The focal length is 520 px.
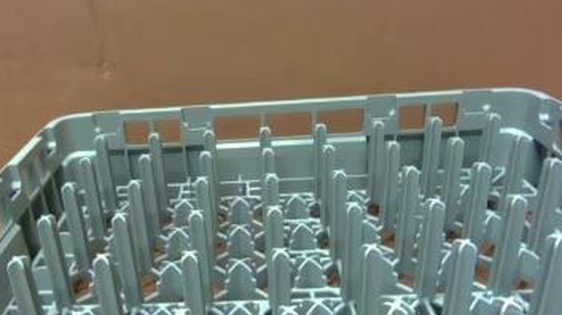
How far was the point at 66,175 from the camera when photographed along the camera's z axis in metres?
0.498

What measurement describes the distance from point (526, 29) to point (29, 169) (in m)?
0.529

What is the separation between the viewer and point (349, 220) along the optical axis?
0.366 m

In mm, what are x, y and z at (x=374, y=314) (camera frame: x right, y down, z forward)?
(57, 97, 322)

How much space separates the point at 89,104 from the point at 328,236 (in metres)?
0.322

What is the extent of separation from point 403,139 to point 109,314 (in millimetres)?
361

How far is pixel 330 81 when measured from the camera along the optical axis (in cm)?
60.0

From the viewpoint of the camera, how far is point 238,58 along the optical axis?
58.1 cm

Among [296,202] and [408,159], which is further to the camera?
[408,159]

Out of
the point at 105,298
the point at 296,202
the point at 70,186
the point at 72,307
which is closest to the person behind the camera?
the point at 105,298

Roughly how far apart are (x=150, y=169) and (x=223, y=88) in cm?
14.0

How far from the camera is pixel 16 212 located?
1.308ft

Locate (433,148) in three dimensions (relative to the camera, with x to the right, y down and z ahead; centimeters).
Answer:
(15.3, -0.8, 55.2)

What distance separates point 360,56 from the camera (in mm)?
592

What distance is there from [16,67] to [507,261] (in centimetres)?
52.5

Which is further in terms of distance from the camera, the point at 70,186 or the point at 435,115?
the point at 435,115

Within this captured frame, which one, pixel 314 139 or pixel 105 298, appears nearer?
pixel 105 298

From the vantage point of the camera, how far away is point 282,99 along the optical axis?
1.975ft

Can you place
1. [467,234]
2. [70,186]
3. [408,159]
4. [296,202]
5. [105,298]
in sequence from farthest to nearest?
1. [408,159]
2. [296,202]
3. [467,234]
4. [70,186]
5. [105,298]

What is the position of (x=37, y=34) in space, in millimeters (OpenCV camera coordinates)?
(-270, -138, 551)

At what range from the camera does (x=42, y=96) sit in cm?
57.7

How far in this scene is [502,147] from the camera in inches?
21.96
